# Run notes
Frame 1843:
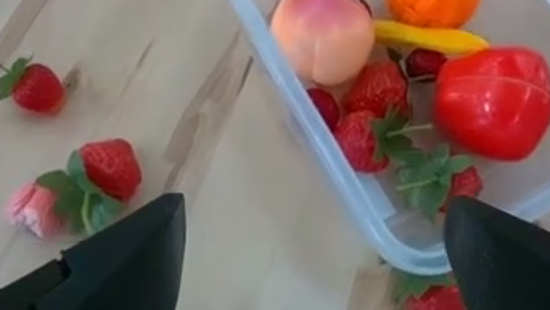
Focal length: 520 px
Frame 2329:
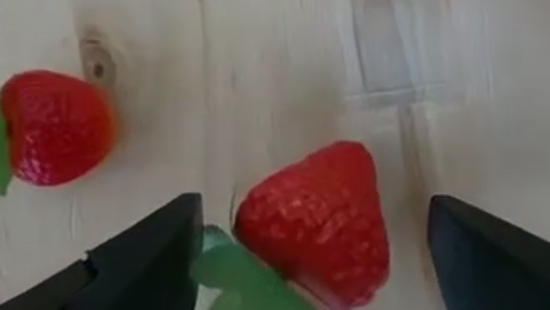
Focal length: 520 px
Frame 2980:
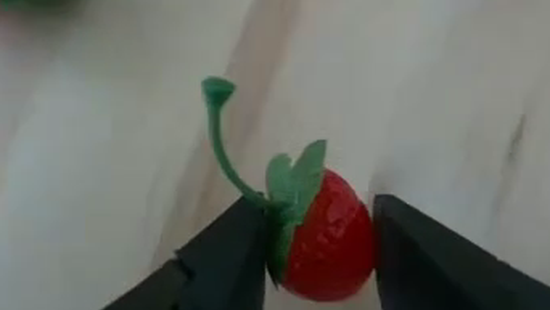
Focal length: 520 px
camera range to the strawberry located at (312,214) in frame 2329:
10 centimeters
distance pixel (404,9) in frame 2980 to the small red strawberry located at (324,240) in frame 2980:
7 centimeters
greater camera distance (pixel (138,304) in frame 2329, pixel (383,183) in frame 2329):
pixel (383,183) in frame 2329
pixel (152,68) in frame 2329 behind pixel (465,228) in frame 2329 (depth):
3 centimeters
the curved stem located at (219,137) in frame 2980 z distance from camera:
13 centimeters
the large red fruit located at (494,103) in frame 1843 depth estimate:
25 centimeters
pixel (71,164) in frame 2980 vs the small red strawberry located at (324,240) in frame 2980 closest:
the small red strawberry located at (324,240) in frame 2980
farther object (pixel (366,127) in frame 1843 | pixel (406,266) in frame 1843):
pixel (366,127) in frame 1843
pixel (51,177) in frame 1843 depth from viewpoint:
23 centimeters
